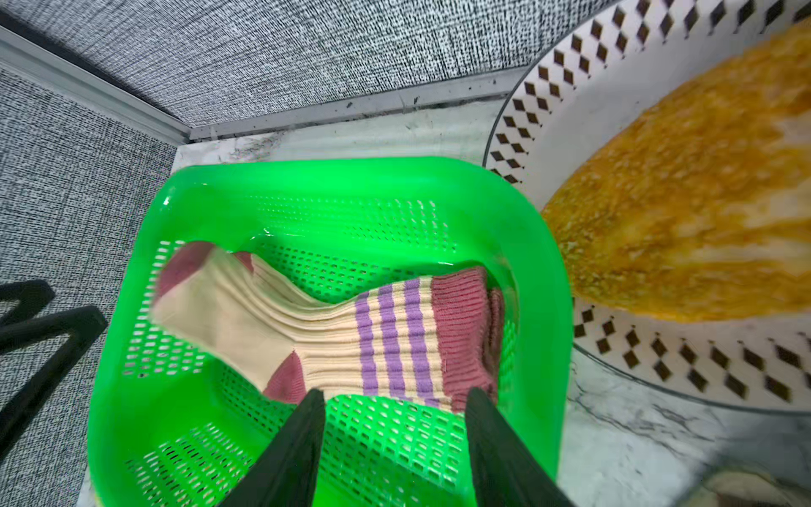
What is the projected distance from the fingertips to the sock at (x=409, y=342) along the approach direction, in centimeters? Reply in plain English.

For the fingertips to be even with the sock at (x=409, y=342), the arm must advance 9.0 cm.

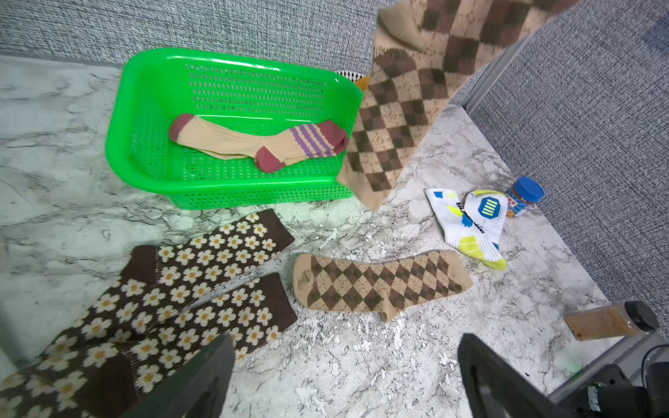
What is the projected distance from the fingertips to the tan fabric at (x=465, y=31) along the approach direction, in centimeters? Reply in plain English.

For the fingertips to be even with the tan fabric at (x=465, y=31), the arm must advance 13.6 cm.

